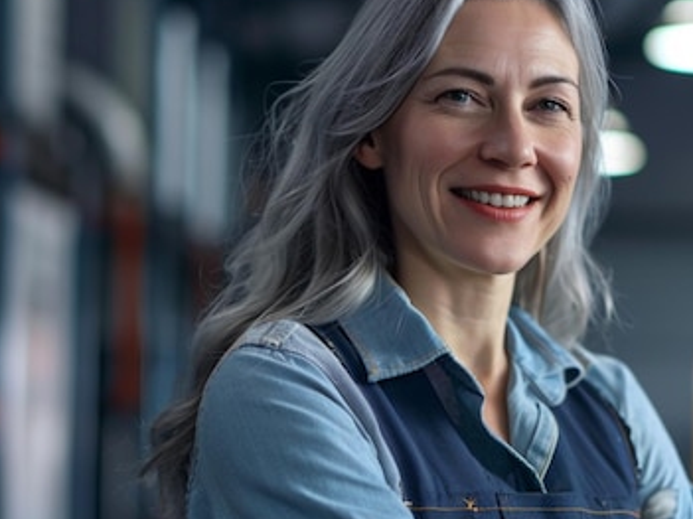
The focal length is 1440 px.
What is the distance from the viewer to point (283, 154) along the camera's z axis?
2190 millimetres

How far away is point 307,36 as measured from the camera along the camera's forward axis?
59.7 feet

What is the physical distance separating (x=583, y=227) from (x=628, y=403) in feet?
1.07

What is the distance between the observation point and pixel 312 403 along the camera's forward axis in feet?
5.41

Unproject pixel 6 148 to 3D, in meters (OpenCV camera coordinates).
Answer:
(-1.56, -0.51, 6.69)

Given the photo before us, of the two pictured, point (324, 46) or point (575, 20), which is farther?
point (324, 46)

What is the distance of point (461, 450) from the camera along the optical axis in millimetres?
1787

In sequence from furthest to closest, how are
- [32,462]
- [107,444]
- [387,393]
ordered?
[107,444]
[32,462]
[387,393]

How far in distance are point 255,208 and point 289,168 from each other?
0.27 m

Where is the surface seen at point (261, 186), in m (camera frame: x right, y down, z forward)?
(-0.14, -0.12, 2.35)

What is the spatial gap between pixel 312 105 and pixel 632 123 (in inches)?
788

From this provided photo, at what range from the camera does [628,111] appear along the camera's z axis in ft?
69.2

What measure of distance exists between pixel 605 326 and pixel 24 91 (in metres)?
5.03

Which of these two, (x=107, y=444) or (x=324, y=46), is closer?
(x=107, y=444)

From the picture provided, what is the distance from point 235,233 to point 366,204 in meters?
0.41

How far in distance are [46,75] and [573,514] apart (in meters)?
6.14

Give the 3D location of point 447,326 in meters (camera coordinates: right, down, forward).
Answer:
(0.14, 0.09, 1.94)

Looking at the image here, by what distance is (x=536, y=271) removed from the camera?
2217 millimetres

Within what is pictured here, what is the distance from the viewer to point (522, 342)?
2008mm

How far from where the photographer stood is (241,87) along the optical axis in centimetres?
1817

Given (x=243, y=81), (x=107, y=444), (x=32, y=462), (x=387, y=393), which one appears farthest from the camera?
(x=243, y=81)

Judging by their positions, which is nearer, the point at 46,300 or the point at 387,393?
the point at 387,393

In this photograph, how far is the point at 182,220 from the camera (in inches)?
433
